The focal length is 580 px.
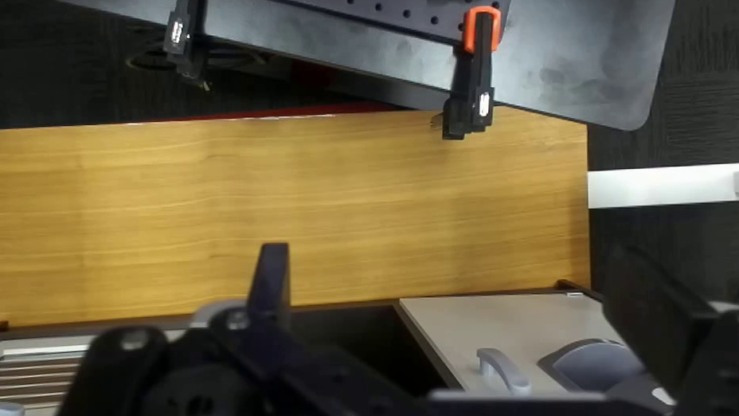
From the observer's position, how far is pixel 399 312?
79.3 centimetres

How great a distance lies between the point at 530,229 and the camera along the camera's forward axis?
3.124 ft

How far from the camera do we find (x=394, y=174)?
918 mm

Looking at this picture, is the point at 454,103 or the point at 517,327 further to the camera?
the point at 517,327

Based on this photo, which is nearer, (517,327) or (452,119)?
(452,119)

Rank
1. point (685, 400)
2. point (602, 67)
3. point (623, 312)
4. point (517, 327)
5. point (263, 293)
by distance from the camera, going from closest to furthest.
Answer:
point (685, 400)
point (263, 293)
point (623, 312)
point (602, 67)
point (517, 327)

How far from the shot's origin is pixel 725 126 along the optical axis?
1299 millimetres

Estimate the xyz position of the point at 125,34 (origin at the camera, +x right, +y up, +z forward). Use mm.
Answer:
(-509, 362, 1189)

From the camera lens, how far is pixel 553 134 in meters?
0.943

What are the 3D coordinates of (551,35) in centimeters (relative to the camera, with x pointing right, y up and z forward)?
(16.8, 16.0, 54.7)

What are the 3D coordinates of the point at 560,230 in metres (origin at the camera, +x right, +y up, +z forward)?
(0.306, -0.036, 0.959)

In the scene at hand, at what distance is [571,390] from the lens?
1.687ft

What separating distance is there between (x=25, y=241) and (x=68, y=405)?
90.1 centimetres

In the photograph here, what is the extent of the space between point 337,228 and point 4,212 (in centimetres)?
50.0

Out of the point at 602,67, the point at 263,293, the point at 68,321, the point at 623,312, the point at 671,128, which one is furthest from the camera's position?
the point at 671,128

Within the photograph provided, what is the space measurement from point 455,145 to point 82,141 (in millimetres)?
569

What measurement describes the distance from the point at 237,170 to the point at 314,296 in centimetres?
23.0

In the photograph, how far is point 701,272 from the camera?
1.311 metres

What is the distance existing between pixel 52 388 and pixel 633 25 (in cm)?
69.8

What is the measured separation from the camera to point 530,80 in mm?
544

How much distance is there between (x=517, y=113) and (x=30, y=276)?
2.593 ft

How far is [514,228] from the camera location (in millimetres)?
949

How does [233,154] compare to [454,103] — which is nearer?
[454,103]
